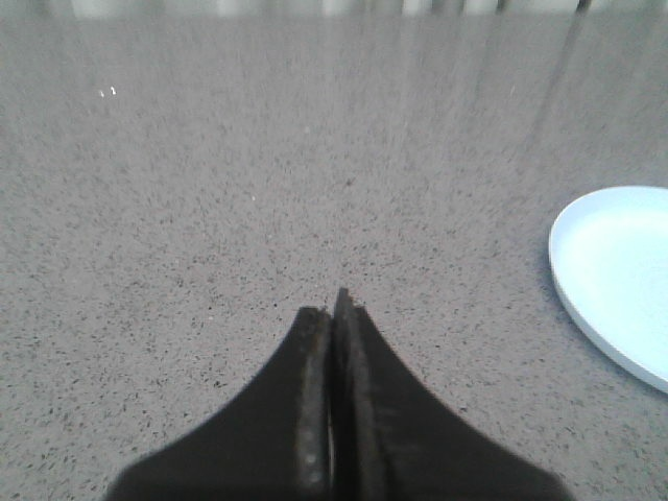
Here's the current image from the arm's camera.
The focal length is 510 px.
how far away is the spot at pixel (247, 410) from the spot at pixel (362, 461)
Measure in cm.
1.8 centimetres
Which of these is closer to the viewer: the spot at pixel (38, 85) or the spot at pixel (362, 461)?
The spot at pixel (362, 461)
The spot at pixel (415, 422) or the spot at pixel (195, 26), which one's closer?
The spot at pixel (415, 422)
